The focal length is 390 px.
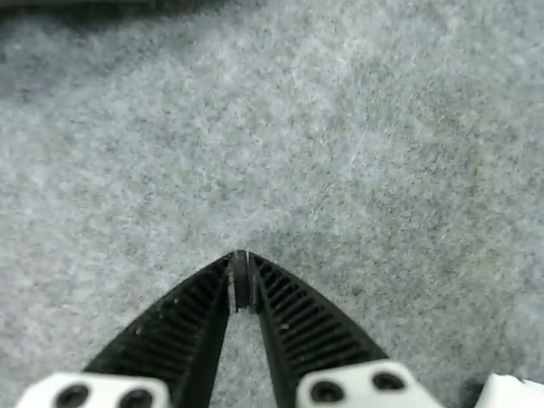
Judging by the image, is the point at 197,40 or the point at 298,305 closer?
the point at 298,305

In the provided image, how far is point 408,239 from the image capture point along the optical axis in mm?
151

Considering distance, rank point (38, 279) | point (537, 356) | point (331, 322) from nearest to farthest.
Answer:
point (331, 322)
point (38, 279)
point (537, 356)

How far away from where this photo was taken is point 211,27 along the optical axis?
13.8 cm

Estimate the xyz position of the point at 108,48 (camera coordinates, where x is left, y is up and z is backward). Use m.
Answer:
(0.053, 0.052, -0.134)

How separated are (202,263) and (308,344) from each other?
6.4 centimetres

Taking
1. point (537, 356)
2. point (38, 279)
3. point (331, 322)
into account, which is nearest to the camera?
point (331, 322)

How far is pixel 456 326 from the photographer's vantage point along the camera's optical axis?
15.5 cm

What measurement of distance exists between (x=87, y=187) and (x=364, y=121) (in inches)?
4.06

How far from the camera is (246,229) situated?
14.3 centimetres

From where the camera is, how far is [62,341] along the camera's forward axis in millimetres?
139

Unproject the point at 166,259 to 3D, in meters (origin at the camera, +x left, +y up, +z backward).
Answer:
(0.035, -0.022, -0.141)

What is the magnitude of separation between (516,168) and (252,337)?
0.403 feet

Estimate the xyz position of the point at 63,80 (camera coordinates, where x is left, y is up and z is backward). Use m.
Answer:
(0.068, 0.041, -0.133)

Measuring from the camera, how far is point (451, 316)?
15.4 cm

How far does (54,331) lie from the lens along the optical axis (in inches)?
5.45

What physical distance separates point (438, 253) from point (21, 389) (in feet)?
0.535

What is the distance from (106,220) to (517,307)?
0.164 meters

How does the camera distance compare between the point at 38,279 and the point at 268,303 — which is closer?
the point at 268,303

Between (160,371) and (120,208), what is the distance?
0.237ft

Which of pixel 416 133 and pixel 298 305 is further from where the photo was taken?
pixel 416 133

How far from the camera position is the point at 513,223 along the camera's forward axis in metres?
0.156

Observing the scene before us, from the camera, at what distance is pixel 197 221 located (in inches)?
5.56
